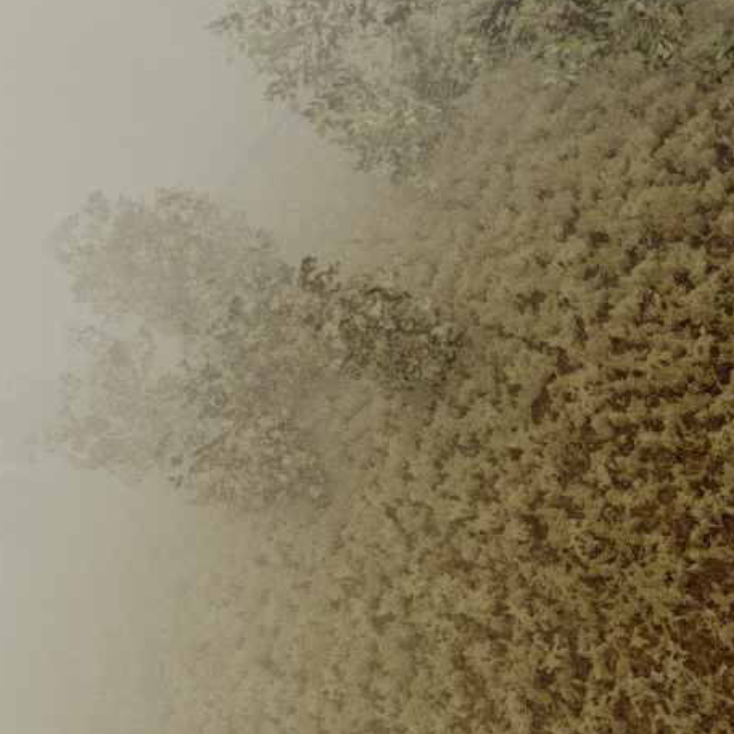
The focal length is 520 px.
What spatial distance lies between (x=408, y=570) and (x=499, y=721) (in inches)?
121

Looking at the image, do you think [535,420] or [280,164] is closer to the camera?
[535,420]

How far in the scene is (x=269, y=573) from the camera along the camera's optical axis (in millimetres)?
12584

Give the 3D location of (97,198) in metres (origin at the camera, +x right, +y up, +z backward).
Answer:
(-7.75, 4.82, -14.52)

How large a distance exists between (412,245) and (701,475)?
9948mm

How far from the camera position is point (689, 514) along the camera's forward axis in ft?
24.6

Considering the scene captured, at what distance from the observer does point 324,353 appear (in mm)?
10243

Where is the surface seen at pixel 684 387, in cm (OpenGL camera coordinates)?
(501, -32, -832)

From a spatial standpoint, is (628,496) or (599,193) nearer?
(628,496)

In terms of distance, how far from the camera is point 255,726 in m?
11.3

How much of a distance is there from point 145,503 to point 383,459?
13.1 m

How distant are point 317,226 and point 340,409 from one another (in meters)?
10.0

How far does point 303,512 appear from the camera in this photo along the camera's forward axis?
43.3 feet

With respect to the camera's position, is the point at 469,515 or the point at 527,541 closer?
the point at 527,541

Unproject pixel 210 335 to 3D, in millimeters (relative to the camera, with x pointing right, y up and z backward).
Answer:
(-4062, 810, -13139)

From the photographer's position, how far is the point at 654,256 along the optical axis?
9.71 meters

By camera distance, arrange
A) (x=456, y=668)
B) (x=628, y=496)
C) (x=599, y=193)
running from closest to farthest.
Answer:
(x=628, y=496) < (x=456, y=668) < (x=599, y=193)

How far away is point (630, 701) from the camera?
6987 mm

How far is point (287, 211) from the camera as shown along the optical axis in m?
24.7

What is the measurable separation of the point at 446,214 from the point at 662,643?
1131 cm

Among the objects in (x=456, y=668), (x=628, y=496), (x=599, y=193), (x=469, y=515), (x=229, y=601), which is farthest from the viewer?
(x=229, y=601)

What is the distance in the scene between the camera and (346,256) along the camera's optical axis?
1792 centimetres
